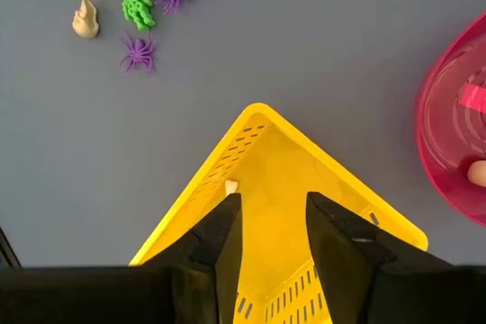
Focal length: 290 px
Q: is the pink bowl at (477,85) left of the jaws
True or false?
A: False
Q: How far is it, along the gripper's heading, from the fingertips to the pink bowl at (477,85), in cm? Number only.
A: 7.3
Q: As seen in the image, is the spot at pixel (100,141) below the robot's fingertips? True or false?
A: False
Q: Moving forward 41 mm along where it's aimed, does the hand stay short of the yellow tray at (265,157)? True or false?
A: True
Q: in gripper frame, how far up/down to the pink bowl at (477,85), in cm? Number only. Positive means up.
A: 3.7
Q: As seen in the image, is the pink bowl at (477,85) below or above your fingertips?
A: Above
